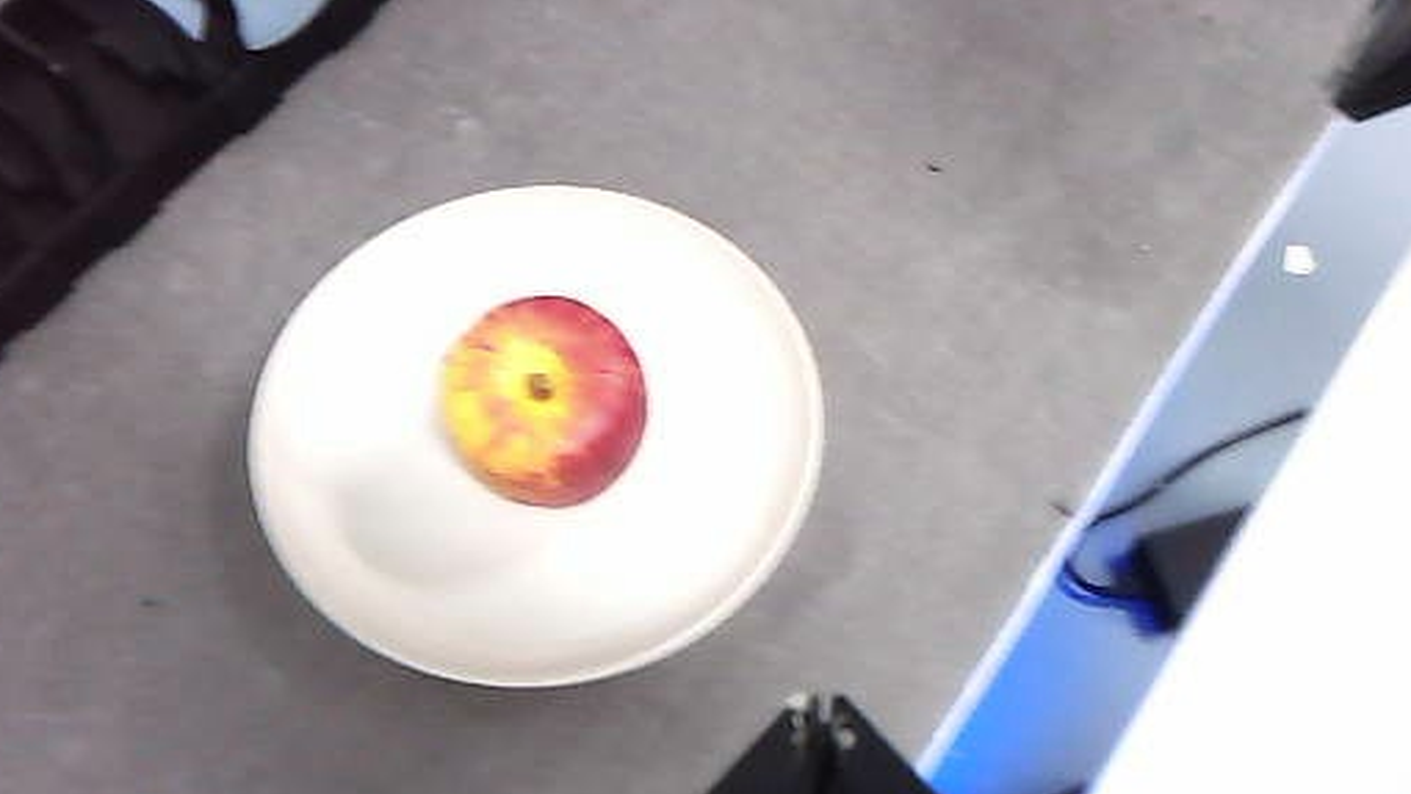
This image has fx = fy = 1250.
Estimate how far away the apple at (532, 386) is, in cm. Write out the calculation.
Physical size ≈ 7.4 cm
Edge pixels: (472, 327), (619, 473)
Apparent size = √((619 - 472)² + (473 - 327)²) = 207 px
Distance from the camera = focal length · physical size / apparent size = 1250 · 7.4 / 207 = 44.7 cm
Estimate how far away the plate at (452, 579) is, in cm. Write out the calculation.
Physical size ≈ 20.4 cm
Edge pixels: (250, 435), (823, 435)
Apparent size = 823 - 250 = 573 px
Distance from the camera = focal length · physical size / apparent size = 1250 · 20.4 / 573 = 44.5 cm
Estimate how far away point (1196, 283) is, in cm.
51.2
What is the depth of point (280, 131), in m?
0.534
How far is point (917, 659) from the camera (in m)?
0.446
